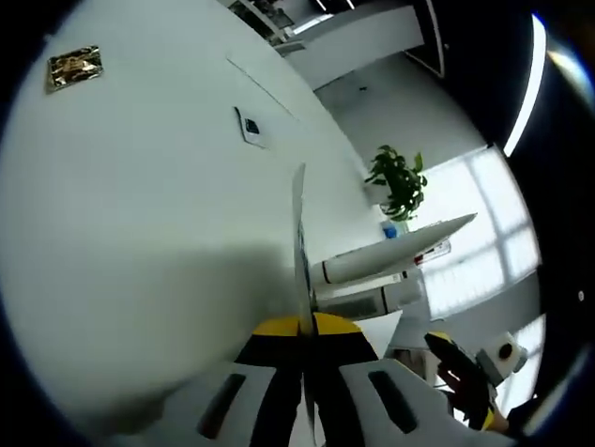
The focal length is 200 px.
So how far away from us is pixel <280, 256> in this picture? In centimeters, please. Somewhere near 19.7 cm.
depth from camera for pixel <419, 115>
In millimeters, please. That's 2136 mm.
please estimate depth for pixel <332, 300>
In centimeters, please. Estimated at 19.2 cm.
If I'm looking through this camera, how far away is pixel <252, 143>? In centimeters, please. Approximately 22.9 cm.
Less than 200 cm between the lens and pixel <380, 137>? No
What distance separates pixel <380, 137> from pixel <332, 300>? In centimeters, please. 280.4 cm
